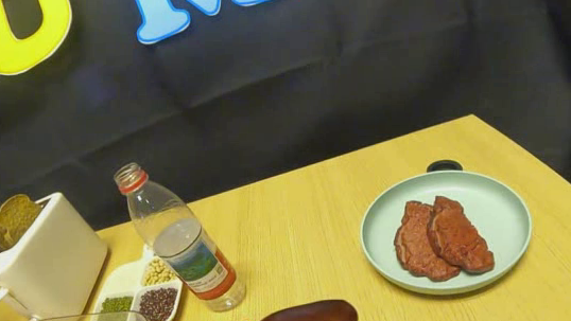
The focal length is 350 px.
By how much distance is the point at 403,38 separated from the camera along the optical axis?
0.61 metres

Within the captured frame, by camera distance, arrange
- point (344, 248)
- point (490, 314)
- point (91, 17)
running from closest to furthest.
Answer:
point (490, 314) < point (344, 248) < point (91, 17)

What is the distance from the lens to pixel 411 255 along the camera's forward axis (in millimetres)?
340

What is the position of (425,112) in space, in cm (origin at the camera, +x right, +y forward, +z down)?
(28.9, 66.3, -11.6)

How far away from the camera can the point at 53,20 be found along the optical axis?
1.820 ft

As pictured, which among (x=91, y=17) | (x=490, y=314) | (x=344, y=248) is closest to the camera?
(x=490, y=314)

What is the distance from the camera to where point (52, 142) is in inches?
26.01

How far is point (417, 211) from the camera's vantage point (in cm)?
39.3

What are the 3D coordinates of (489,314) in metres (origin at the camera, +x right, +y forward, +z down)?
(0.195, 0.249, 0.159)

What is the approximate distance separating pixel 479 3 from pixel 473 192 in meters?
0.48

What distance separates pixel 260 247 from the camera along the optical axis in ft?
1.54

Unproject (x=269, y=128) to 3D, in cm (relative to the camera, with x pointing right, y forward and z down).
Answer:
(-3.2, 67.8, -7.2)

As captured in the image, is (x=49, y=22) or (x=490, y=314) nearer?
(x=490, y=314)

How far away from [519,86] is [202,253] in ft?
2.37

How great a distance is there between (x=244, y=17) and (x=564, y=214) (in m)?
0.62

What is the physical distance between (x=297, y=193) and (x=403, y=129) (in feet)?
0.94

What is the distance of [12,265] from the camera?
332 mm

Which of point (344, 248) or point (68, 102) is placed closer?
point (344, 248)

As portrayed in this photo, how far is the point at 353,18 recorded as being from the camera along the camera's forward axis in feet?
1.95

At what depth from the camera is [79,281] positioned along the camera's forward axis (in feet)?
1.47

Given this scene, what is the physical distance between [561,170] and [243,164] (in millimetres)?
786

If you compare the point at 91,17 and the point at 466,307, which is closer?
the point at 466,307

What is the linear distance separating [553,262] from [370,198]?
27.7 centimetres
